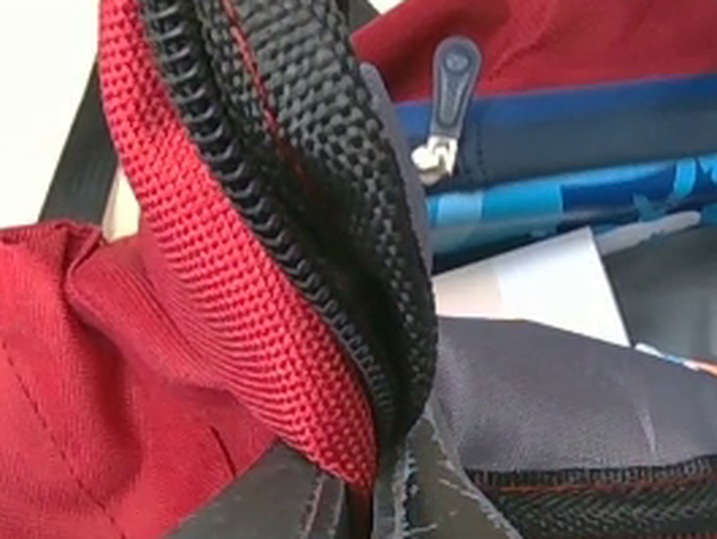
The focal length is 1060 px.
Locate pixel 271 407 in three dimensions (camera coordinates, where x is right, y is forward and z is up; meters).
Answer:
(-0.009, 0.108, -0.014)

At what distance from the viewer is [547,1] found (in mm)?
388

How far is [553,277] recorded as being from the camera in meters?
0.32

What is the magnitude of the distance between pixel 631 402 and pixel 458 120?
140 millimetres

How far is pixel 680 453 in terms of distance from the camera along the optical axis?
161 millimetres

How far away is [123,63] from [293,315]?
0.03m

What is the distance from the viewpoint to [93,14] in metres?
0.51

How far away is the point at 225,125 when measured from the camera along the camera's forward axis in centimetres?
9.5

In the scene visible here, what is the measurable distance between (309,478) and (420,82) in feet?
0.95

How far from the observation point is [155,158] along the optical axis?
10.1cm

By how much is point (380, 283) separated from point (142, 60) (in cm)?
3.1

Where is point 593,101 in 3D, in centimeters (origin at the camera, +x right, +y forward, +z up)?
(6.8, 29.8, 4.8)

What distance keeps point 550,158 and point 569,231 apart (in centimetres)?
3.1

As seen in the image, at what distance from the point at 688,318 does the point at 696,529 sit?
0.25m

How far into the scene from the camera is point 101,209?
1.578 ft

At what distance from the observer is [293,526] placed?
94 millimetres

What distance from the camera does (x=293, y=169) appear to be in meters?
0.10

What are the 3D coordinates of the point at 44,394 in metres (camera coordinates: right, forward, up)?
(-0.067, 0.234, -0.027)

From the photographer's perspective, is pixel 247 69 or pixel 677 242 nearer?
pixel 247 69
